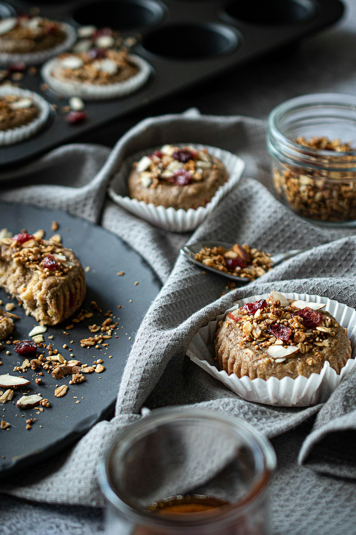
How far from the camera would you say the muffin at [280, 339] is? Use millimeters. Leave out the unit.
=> 414
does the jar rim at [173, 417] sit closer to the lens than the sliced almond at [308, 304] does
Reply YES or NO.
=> YES
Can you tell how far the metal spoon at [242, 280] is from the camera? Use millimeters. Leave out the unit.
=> 481
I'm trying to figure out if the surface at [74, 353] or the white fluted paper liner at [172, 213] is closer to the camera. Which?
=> surface at [74, 353]
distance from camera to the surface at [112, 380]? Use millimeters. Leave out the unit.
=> 429
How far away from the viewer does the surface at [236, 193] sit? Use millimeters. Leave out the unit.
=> 537
